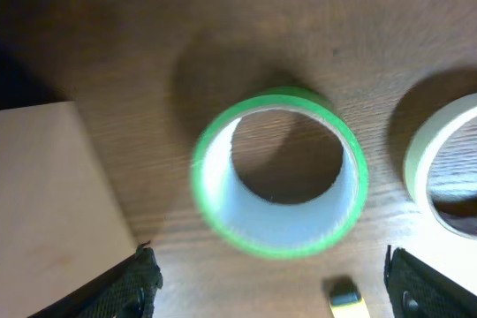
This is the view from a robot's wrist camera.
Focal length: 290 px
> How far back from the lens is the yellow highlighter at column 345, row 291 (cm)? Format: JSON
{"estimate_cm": 22.4}
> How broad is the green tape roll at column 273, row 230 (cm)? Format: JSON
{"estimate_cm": 9.0}
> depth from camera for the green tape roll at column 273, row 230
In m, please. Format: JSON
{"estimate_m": 0.177}
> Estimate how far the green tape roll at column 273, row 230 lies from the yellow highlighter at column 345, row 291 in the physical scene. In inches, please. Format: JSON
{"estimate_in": 3.8}
